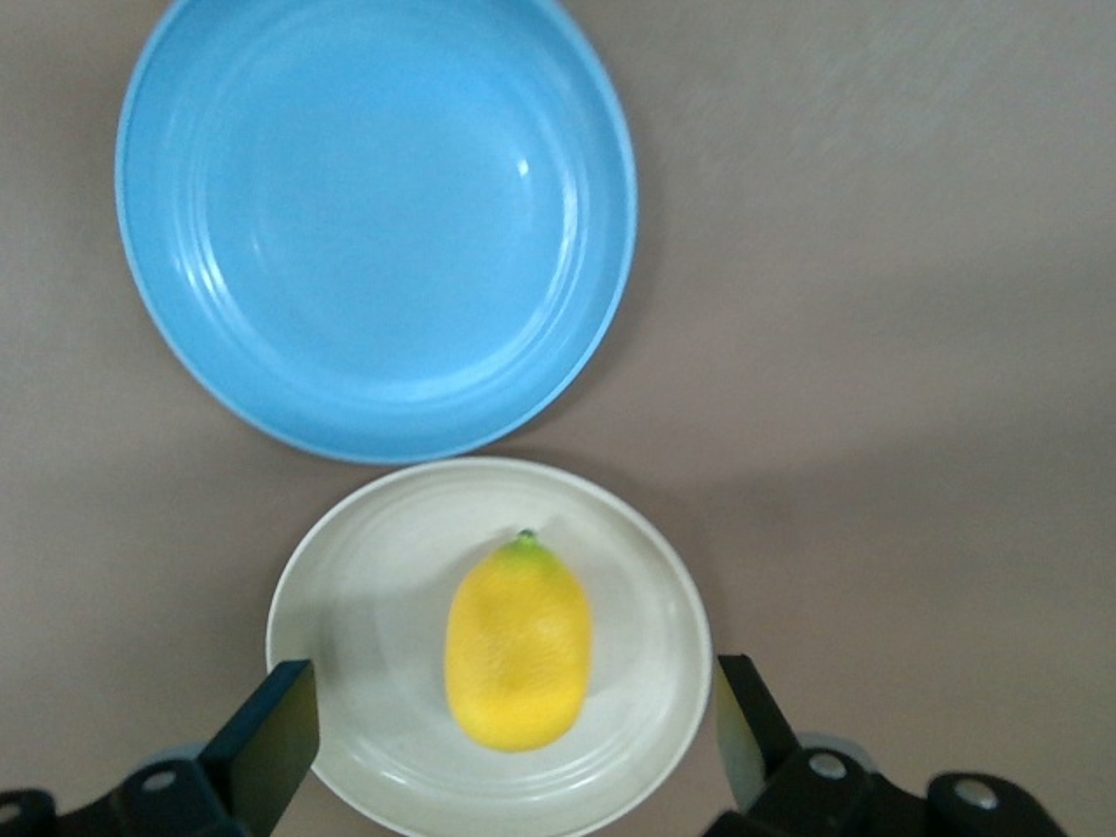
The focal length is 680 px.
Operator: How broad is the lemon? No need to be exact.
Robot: 6 cm, roughly.
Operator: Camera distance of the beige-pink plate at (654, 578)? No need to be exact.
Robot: 29 cm.
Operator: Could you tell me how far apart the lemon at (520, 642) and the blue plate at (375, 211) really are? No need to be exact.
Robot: About 18 cm, straight-line.
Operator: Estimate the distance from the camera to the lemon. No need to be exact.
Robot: Roughly 25 cm from the viewpoint.
